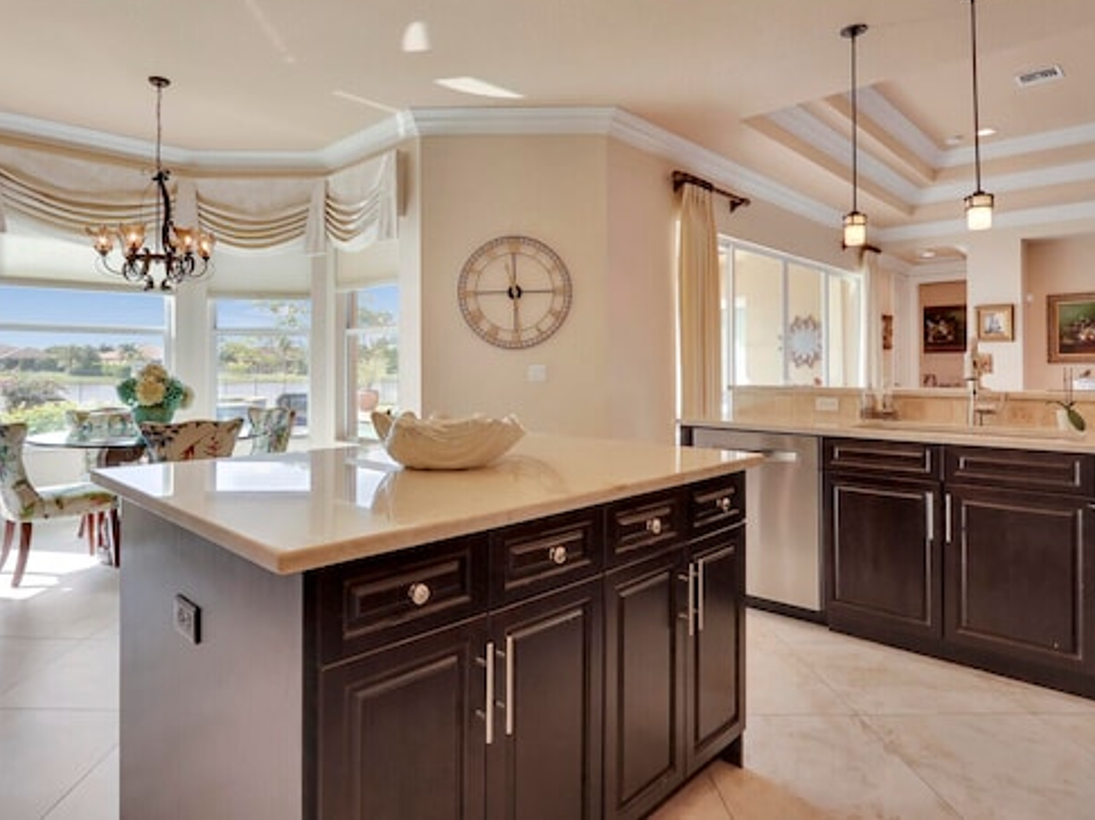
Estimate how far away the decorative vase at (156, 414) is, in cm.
419.1
